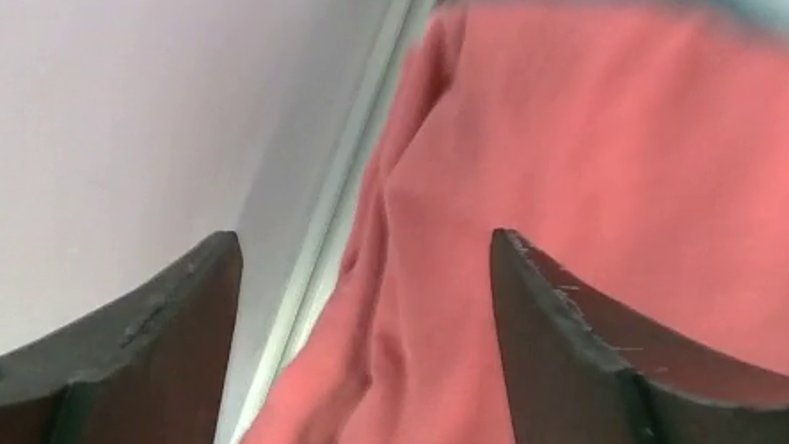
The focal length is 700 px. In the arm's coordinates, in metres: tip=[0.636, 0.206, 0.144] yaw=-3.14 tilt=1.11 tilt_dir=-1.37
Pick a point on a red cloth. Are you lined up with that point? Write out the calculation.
Red cloth: at (734, 180)
Where the gripper would land if lowered straight down: (449, 253)
Offset right in the picture ≈ 0.082 m
Offset up in the picture ≈ 0.017 m
Picture right, in the arm's axes = (cos(yaw), sin(yaw)) = (cos(-3.14), sin(-3.14)) = (-1.000, -0.002)
Picture up, in the arm's axes = (-sin(yaw), cos(yaw)) = (0.002, -1.000)
Move = offset right · picture right + offset up · picture up = 0.082 · (-1.000, -0.002) + 0.017 · (0.002, -1.000) = (-0.082, -0.017) m
Goal = tip + move = (0.636, 0.206) + (-0.082, -0.017) = (0.554, 0.189) m
Distance to move = √((-0.082)² + (-0.017)²) = 0.084 m
Lined up (within 0.02 m)? 0.084 ≥ 0.02, so no
